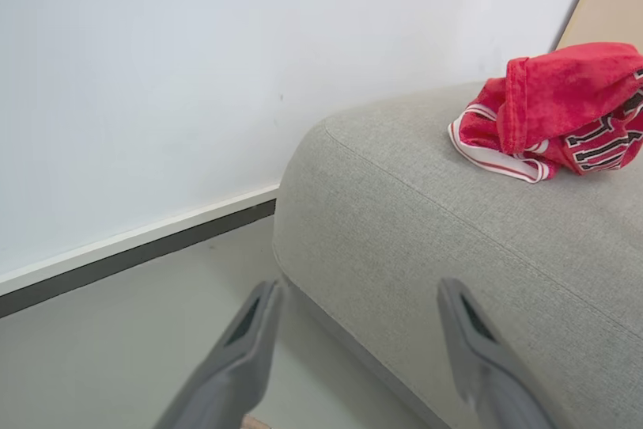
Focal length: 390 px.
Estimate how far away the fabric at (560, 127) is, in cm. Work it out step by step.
True size ≈ 11.7 cm
Opposite edges: (548, 54), (568, 168)
Size in the image = √((568 − 548)² + (168 − 54)²) = 116 px
Distance = focal length × true size / size in the image = 390 × 11.7 / 116 = 39.3 cm
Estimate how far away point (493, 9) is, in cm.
99.4
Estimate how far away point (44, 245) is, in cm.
52.9
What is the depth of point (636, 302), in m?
0.325
